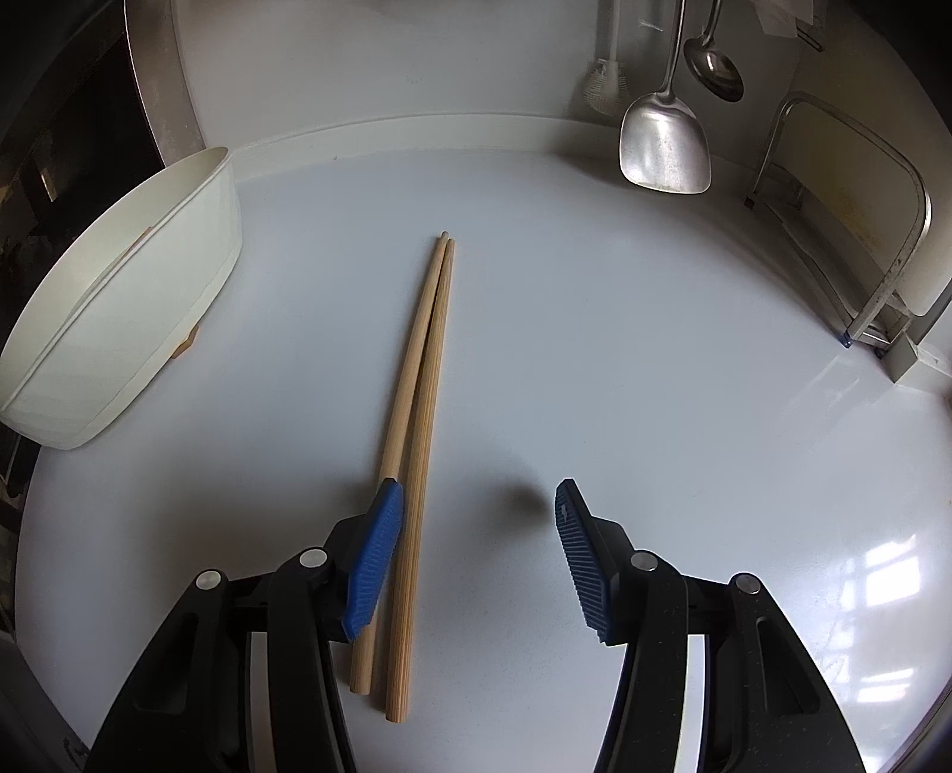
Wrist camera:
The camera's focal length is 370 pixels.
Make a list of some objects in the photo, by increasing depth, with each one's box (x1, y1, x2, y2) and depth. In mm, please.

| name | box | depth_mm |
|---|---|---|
| wooden chopstick | [349, 231, 449, 695] | 97 |
| wooden chopstick | [386, 239, 455, 722] | 117 |
| metal ladle | [619, 0, 711, 194] | 220 |

